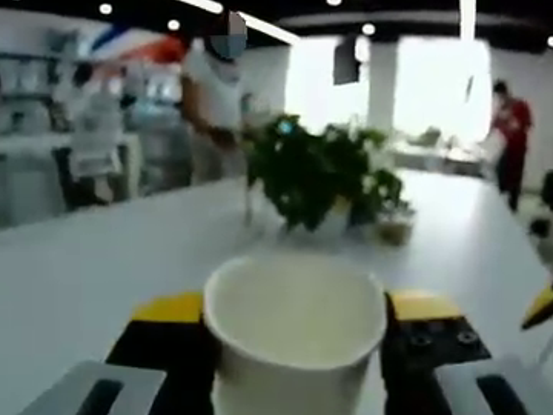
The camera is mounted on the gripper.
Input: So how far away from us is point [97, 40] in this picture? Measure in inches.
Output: 156.7 in.
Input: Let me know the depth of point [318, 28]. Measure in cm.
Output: 500.0 cm.
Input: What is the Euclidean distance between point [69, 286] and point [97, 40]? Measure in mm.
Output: 4975 mm.
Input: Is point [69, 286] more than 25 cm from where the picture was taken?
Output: Yes.
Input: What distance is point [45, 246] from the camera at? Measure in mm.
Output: 600 mm.
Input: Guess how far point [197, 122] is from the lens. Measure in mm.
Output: 1416 mm.
